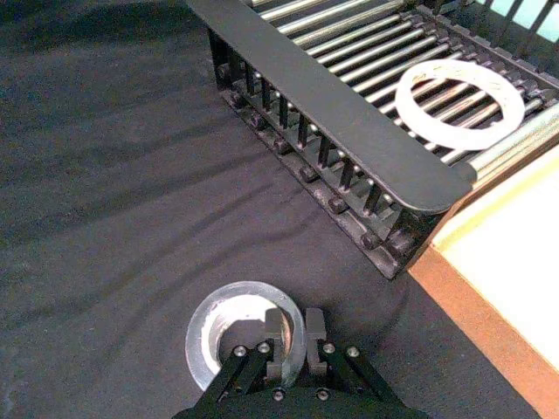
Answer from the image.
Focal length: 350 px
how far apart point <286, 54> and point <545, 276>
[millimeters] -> Close to 206 mm.
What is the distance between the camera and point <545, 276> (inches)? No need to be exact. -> That's 8 in.
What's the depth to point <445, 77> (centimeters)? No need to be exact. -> Point <445, 77> sits about 29 cm away.
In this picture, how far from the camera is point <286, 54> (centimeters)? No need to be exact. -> Around 19 cm.
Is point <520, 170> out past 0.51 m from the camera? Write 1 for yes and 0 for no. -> 0
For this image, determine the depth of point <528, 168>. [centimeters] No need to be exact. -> It's 21 cm away.
